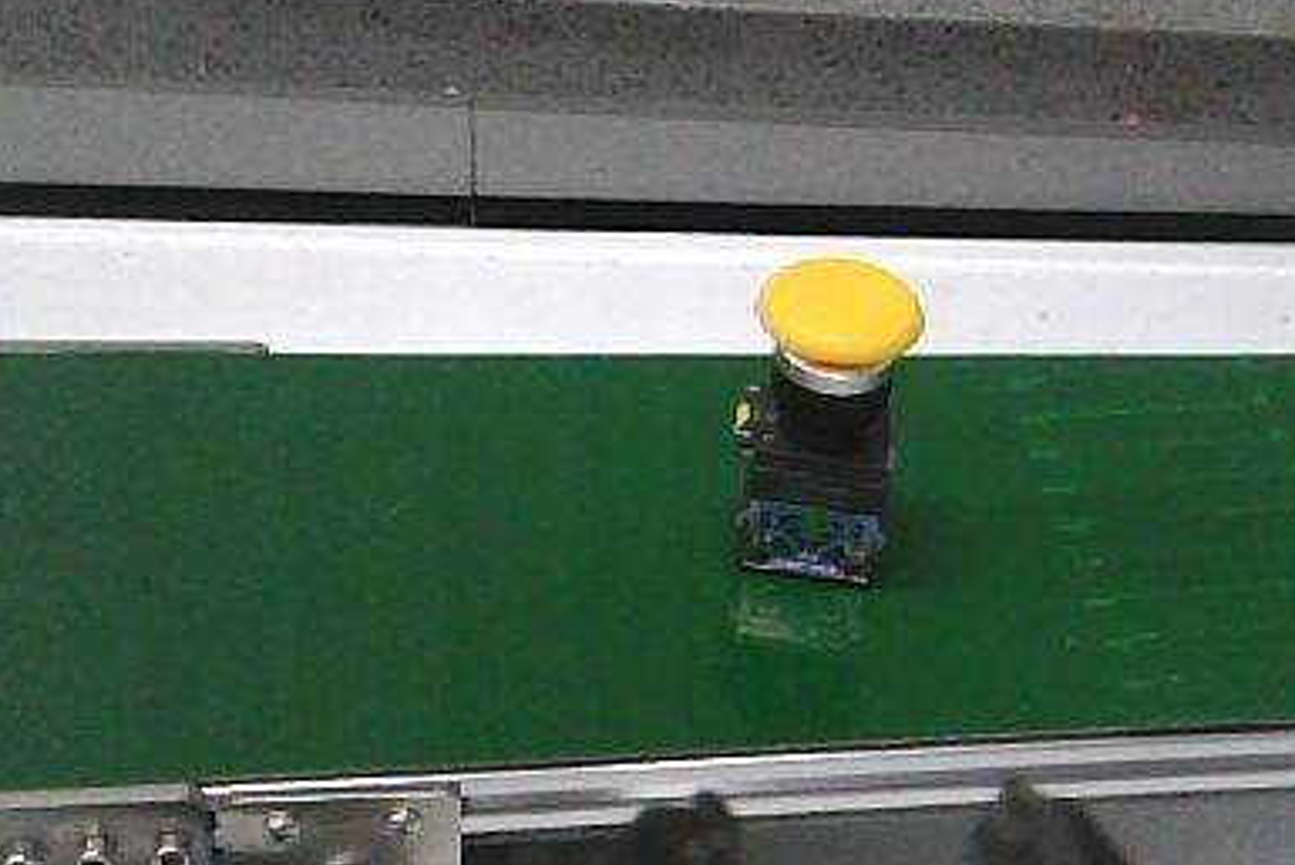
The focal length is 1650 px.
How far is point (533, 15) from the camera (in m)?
0.579
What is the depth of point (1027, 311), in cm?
64.1
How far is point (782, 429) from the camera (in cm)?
39.0
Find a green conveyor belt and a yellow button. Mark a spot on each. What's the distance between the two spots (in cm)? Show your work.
Green conveyor belt: pixel (186, 567), depth ≈ 39.1 cm
Yellow button: pixel (835, 314), depth ≈ 37.7 cm
Gap across the image ≈ 16.4 cm
Depth gap = 39.1 - 37.7 = 1.4 cm
Straight-line distance = √(gap across the image² + depth gap²) = √(16.4² + 1.4²) = 16.5 cm
